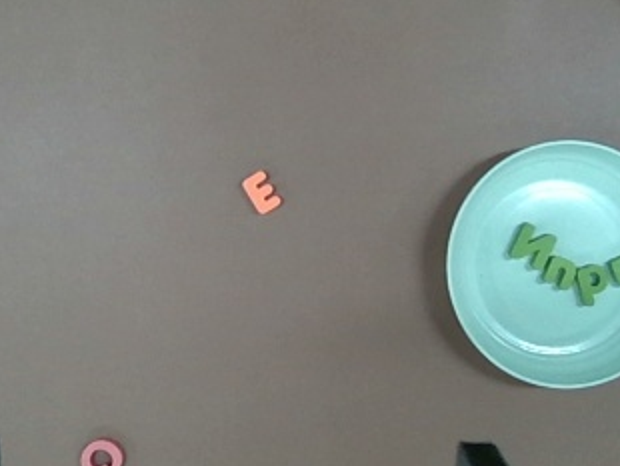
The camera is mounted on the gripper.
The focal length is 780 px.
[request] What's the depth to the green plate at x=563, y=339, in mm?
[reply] About 650 millimeters.
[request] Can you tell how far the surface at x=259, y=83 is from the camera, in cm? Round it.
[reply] About 63 centimeters.
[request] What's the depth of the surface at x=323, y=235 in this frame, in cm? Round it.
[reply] About 64 centimeters.
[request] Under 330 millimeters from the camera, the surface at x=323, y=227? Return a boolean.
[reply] False
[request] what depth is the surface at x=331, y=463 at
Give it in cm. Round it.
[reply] About 65 centimeters.
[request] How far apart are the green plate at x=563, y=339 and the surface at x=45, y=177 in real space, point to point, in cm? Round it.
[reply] About 44 centimeters.
